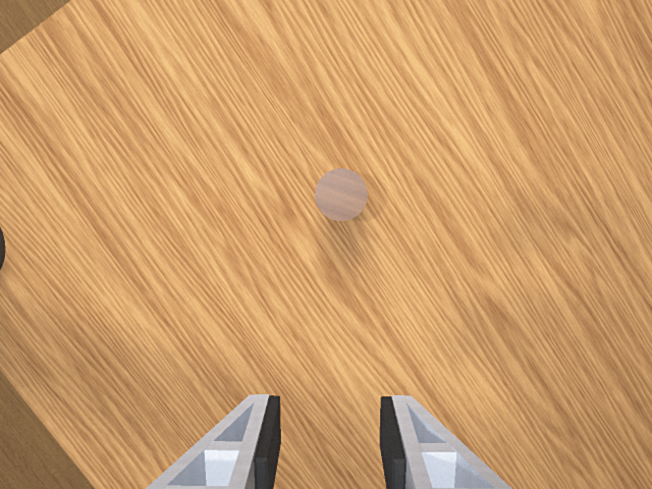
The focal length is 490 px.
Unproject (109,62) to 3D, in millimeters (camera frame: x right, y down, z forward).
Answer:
(-183, -153, 409)

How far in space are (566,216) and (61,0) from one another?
1.074 metres

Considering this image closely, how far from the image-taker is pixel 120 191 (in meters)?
0.426

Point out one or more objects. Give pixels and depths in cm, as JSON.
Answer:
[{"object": "cylinder", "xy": [341, 195], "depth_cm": 35.1}]

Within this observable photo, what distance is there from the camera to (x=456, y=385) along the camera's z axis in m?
0.448

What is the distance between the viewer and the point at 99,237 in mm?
433

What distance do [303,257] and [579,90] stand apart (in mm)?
272

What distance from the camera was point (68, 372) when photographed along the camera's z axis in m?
0.453

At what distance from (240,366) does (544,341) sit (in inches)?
10.94

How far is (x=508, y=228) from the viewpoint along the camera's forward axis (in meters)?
0.424

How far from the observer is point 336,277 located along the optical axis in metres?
0.434

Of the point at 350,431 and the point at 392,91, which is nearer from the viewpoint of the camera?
the point at 392,91

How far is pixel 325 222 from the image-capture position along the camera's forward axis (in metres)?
0.427

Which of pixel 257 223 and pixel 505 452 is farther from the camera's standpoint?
pixel 505 452

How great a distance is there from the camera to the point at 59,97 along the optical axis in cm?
41.5

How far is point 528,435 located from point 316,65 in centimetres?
38.6

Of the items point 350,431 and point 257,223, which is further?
point 350,431

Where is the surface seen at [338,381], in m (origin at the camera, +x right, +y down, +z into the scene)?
(0.012, 0.127, 0.449)
